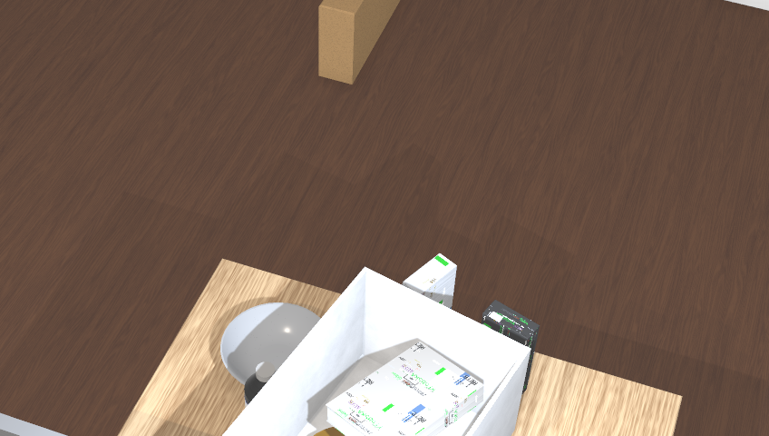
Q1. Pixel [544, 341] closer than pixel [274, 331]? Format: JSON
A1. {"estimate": false}

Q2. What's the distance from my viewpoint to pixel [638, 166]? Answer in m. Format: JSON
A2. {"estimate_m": 3.68}

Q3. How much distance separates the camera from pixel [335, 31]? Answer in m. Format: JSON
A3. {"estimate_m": 3.75}

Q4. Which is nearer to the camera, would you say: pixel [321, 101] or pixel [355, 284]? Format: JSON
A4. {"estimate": "pixel [355, 284]"}

